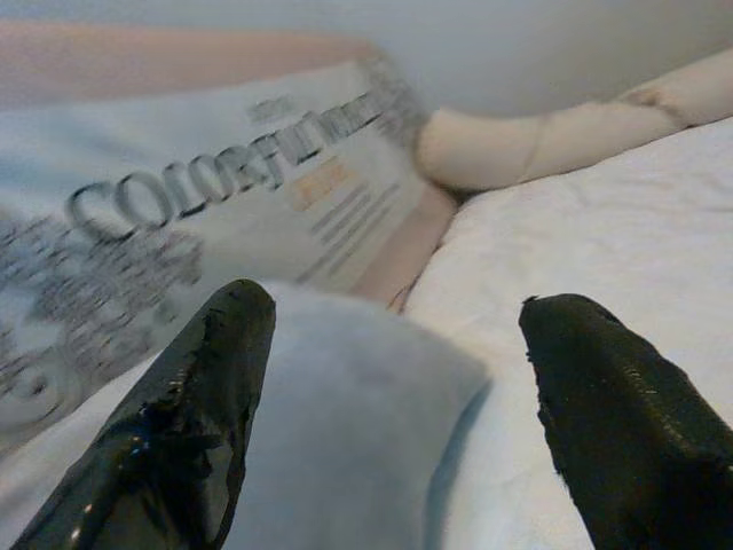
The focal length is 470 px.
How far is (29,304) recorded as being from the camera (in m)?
0.31

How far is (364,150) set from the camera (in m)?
0.79

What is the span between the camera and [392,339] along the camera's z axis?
33.4cm

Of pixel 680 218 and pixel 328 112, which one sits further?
pixel 328 112

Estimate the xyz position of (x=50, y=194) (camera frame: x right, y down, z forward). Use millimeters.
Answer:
(-239, -56, 350)

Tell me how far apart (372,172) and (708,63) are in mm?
721

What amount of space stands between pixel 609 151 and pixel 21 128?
0.95m

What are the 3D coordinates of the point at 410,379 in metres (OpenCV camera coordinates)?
(0.031, 0.078, 0.321)

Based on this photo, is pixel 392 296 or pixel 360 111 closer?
pixel 392 296

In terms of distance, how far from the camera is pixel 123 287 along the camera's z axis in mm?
363

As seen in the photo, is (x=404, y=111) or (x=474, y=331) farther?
(x=404, y=111)

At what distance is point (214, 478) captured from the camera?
0.222 ft

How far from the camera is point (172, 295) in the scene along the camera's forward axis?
0.39 metres

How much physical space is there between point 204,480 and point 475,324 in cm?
49.8

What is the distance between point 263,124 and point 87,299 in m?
0.34

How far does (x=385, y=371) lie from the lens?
30.8 centimetres

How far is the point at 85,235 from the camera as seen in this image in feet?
1.17

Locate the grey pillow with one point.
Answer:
(345, 435)
